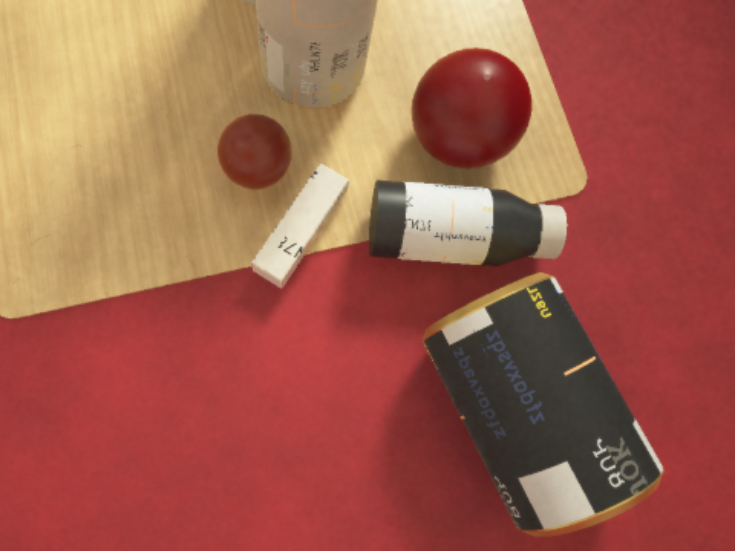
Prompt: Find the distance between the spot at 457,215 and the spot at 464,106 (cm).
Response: 5.7 centimeters

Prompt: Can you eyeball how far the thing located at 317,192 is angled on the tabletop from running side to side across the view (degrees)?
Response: 59°

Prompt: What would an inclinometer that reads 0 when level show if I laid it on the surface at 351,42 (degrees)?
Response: 90°

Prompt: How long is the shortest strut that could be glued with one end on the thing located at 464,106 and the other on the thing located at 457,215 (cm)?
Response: 1.2 centimeters

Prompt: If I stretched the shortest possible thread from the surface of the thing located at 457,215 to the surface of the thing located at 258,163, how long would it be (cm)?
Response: 5.0 centimeters

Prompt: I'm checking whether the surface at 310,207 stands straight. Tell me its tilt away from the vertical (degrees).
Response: 90°

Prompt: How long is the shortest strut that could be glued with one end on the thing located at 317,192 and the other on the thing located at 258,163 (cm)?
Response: 1.3 centimeters

